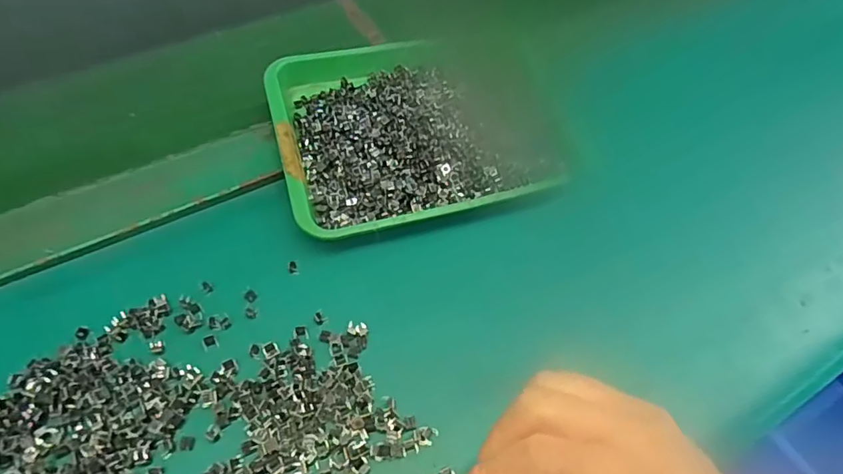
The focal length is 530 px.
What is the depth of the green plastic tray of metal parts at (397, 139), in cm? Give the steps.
Endpoints: (279, 156), (542, 96)
Actual size ≈ 20.2 cm
Size in pixels = √((542 - 279)² + (156 - 96)²) = 270 px
Depth = focal length × actual size / size in pixels = 530 × 20.2 / 270 = 39.7 cm
